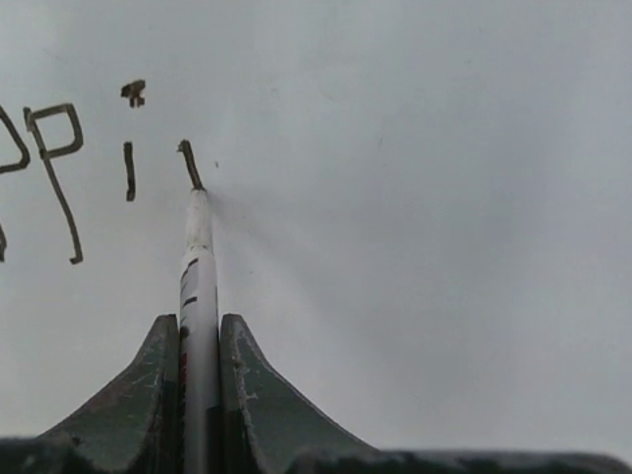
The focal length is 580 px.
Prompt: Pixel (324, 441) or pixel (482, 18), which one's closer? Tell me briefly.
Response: Pixel (324, 441).

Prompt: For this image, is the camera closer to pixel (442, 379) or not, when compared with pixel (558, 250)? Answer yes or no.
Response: No

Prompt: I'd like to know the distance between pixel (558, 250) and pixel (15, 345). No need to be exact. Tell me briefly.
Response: Around 206 millimeters.

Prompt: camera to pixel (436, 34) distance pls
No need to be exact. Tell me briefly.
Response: Somewhere near 156 millimeters.

